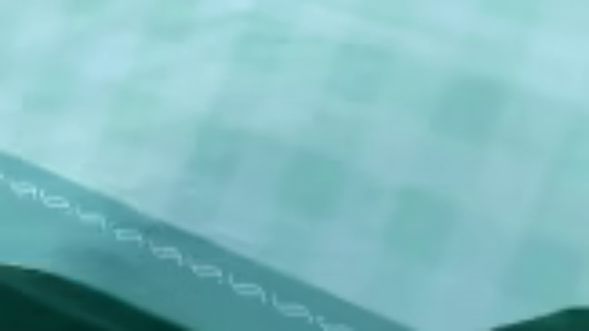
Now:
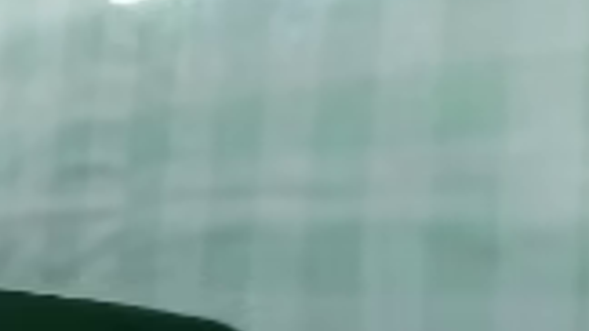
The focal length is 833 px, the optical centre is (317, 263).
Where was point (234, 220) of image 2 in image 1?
[374, 39]
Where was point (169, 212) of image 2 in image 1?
[308, 11]
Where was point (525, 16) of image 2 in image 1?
out of view
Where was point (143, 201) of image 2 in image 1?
out of view
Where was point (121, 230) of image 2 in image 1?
[253, 12]
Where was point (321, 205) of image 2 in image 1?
[465, 54]
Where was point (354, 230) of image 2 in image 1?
[491, 86]
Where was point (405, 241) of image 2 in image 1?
[536, 110]
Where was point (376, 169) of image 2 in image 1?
[528, 38]
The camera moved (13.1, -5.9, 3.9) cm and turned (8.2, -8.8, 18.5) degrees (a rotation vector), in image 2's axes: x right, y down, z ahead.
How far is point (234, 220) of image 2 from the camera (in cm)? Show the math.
Same point in image 1: (374, 39)
Lens distortion: small
Without the rotation = (374, 39) rotated by (-8.2, 8.8, -18.5) degrees = (444, 132)
Disparity in x = 444 − 234 = 210 px
Pixels from centre = 444 − 317 = 127 px
Depth = (focal length × move right − pixels from centre × move ahead) ÷ disparity = (833 × 13.1 − 127 × 3.9) ÷ 210 = (10912.3 − 495.3) ÷ 210 = 10417 ÷ 210 = 49.6 cm
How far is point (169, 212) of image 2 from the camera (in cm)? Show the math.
Same point in image 1: (308, 11)
Lens distortion: small
Without the rotation = (308, 11) rotated by (-8.2, 8.8, -18.5) degrees = (374, 129)
Disparity in x = 374 − 169 = 205 px
Pixels from centre = 374 − 317 = 57 px
Depth = (focal length × move right − pixels from centre × move ahead) ÷ disparity = (833 × 13.1 − 57 × 3.9) ÷ 205 = (10912.3 − 222.3) ÷ 205 = 10690 ÷ 205 = 52.1 cm
